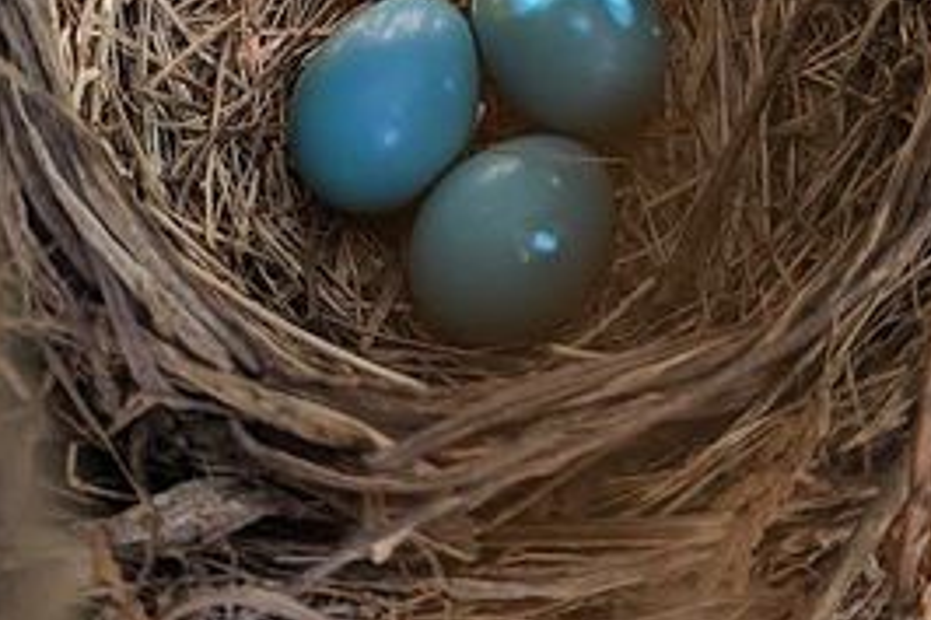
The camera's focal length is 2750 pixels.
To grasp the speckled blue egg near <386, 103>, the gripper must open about 0.021m.
